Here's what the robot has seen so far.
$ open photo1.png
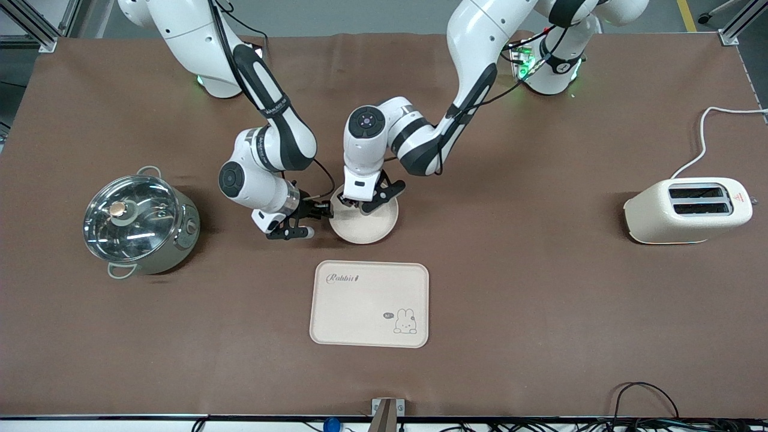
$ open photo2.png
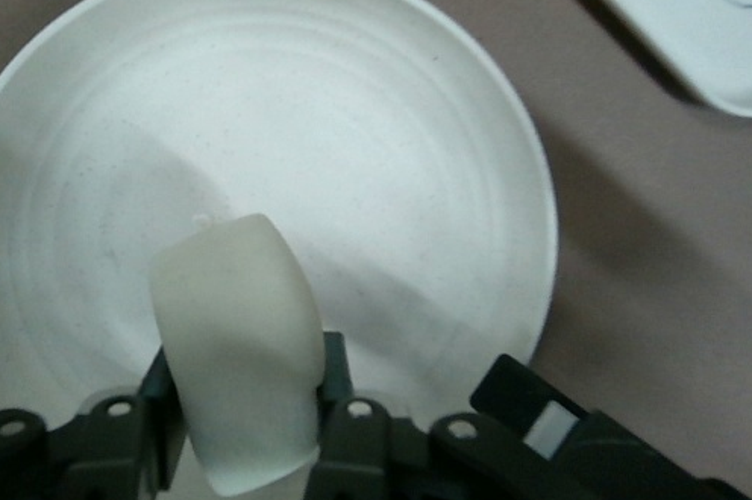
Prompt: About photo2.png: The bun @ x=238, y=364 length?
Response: 0.060 m.

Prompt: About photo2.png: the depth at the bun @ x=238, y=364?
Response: 0.130 m.

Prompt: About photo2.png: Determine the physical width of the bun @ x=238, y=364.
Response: 0.035 m.

